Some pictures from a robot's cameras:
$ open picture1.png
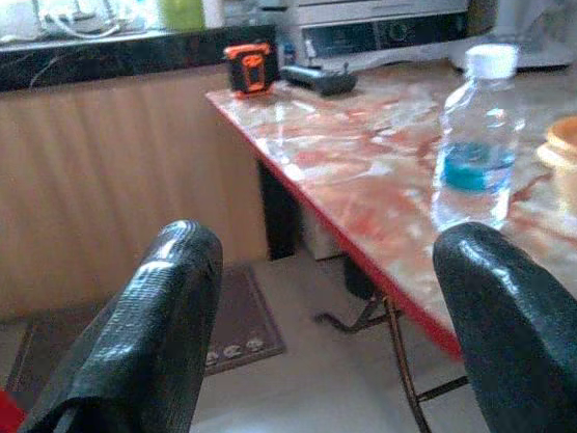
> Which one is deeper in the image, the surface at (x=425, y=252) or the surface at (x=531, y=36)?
surface at (x=531, y=36)
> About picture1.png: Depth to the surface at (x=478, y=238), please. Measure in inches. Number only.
3.6
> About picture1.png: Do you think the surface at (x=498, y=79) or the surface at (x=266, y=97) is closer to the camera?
surface at (x=498, y=79)
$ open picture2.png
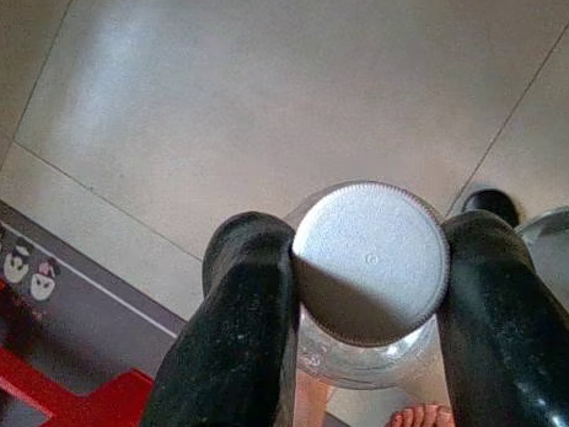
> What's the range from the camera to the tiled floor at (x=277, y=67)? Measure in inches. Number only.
26.0
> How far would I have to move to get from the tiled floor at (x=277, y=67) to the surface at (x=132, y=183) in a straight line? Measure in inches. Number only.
10.8
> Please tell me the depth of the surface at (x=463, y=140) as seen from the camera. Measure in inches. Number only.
23.7
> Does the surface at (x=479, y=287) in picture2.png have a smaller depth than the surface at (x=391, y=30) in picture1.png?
Yes.
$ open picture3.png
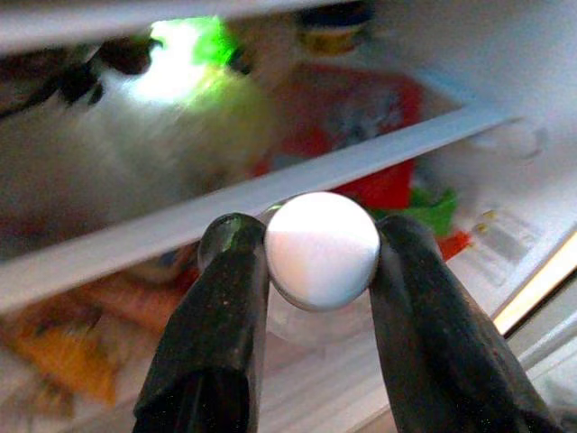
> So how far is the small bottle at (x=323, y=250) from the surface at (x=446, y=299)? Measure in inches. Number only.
1.2
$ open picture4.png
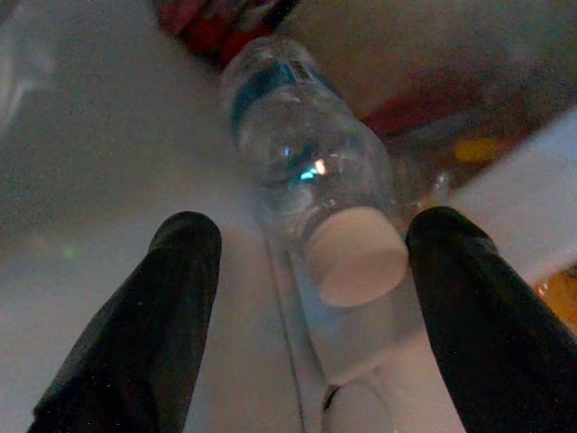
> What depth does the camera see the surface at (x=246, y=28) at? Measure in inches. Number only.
9.8
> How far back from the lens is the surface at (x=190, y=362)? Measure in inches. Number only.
2.8
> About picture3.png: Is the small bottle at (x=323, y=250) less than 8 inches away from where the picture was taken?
Yes.
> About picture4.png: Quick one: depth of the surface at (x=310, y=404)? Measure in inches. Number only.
5.4
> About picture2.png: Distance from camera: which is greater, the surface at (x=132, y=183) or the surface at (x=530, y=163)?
surface at (x=132, y=183)
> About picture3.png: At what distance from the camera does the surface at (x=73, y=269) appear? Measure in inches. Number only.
10.0
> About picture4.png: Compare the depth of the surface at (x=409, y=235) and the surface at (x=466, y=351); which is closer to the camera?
surface at (x=466, y=351)
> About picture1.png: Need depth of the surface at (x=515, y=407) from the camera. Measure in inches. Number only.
2.7
